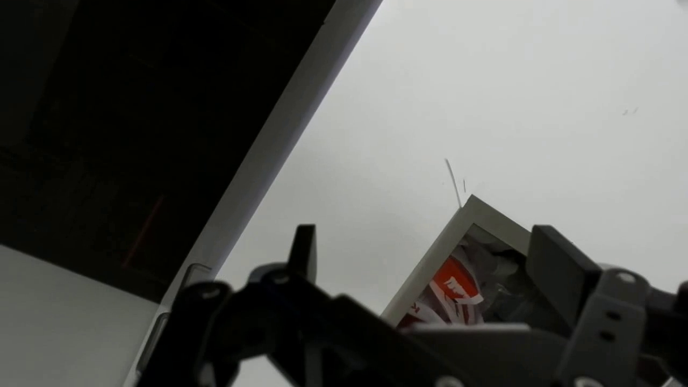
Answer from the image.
Determine whether the spot at pixel (x=4, y=67) or the spot at pixel (x=582, y=255) is closer to the camera.
The spot at pixel (x=582, y=255).

Tell me if the spot at pixel (x=515, y=366) is beyond 4 centimeters from the camera. (yes/no)
Yes.

How far are the spot at pixel (x=80, y=260) and the spot at pixel (x=472, y=208) from each other? Answer in cm.
About 128.7 centimeters.

